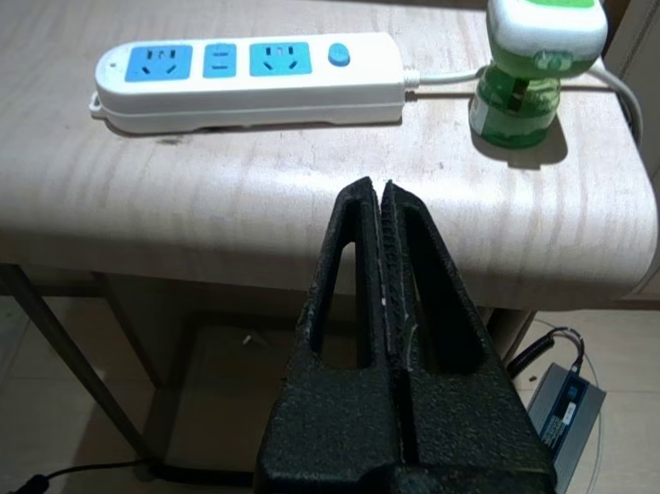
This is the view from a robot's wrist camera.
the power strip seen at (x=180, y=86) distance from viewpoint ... 11.6 inches
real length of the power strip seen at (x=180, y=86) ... 6.6 inches
